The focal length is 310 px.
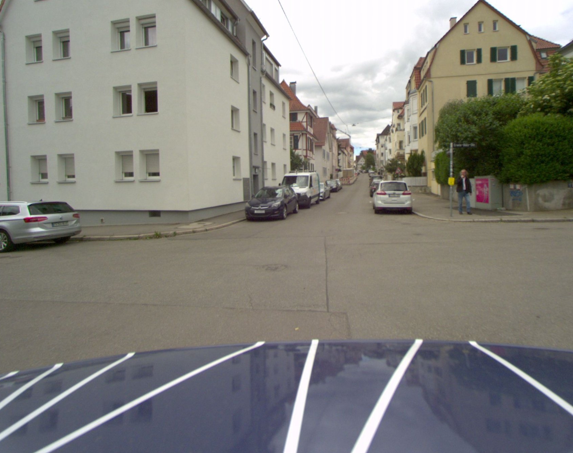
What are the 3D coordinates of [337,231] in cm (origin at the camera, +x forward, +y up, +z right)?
(1028, -14, 173)

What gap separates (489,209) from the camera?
12480 mm

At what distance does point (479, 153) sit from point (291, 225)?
330 inches

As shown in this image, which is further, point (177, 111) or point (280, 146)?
point (280, 146)

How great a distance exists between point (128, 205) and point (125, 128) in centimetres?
324

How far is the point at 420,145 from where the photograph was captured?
31978 mm

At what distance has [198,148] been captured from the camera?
13410 millimetres

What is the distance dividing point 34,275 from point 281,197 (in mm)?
8993

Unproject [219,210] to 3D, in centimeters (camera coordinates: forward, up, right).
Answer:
(1567, 86, -324)

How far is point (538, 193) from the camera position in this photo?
34.1ft

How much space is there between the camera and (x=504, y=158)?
11.3 metres

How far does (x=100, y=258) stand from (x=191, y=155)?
5.63m

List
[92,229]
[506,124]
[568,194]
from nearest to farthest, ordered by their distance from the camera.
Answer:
[568,194], [506,124], [92,229]

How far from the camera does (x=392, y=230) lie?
9817mm

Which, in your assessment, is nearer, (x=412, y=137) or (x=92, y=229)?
(x=92, y=229)

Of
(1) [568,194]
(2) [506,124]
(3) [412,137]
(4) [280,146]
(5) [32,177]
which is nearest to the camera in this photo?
(1) [568,194]

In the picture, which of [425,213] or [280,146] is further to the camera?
[280,146]

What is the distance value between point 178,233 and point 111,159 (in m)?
5.43

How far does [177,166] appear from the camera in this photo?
42.1ft

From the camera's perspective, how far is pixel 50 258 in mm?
8997

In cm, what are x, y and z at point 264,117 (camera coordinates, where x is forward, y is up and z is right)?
(2127, 773, -151)

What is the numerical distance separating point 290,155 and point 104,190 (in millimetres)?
17214

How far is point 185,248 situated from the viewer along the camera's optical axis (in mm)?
9236
